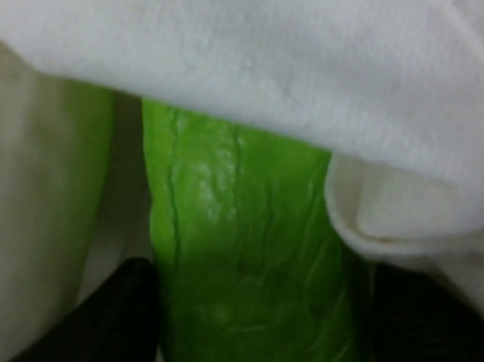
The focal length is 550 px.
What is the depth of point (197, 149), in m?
0.096
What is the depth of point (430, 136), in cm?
8.1
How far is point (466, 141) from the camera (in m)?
0.083
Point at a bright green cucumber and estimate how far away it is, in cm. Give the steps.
Position in the image: (248, 251)
Opposite edges: (151, 238), (329, 226)
Span in the image = √((329 - 151)² + (238 - 226)²) = 178 px
Physical span ≈ 3.2 cm
Depth = focal length · physical span / span in the image = 550 · 3.2 / 178 = 9.9 cm
